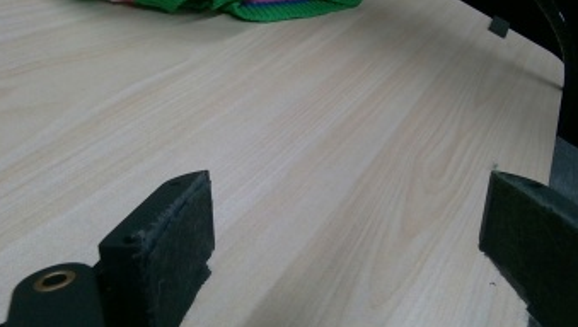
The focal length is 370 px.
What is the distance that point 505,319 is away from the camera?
0.165m

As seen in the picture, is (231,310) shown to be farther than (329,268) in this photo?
No

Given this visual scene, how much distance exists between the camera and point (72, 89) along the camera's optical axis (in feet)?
0.623

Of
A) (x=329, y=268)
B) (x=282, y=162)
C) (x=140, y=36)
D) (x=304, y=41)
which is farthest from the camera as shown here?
(x=304, y=41)

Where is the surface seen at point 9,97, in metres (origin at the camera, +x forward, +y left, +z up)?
(0.177, 0.126, 0.030)

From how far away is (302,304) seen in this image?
14.7 centimetres

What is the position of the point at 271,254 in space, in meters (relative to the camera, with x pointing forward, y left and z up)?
(0.159, 0.007, -0.039)

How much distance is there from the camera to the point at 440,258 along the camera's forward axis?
0.178m

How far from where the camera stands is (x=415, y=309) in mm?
157

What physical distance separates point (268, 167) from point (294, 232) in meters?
0.038

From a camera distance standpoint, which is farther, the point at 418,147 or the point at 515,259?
the point at 418,147

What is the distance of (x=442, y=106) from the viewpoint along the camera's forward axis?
265 millimetres

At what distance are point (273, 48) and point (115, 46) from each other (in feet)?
0.319

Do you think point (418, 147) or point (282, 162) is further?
point (418, 147)

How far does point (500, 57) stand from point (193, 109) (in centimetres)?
30.6

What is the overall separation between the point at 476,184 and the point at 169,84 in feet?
0.624

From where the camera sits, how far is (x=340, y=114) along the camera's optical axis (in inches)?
9.02

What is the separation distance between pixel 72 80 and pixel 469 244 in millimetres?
220

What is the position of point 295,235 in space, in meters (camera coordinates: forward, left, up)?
(0.167, -0.003, -0.033)

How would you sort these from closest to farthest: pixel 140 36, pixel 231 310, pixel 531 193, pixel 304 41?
pixel 531 193, pixel 231 310, pixel 140 36, pixel 304 41

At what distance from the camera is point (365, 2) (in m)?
0.344

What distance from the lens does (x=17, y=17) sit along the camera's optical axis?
21.2 cm

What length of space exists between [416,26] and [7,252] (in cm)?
34.0
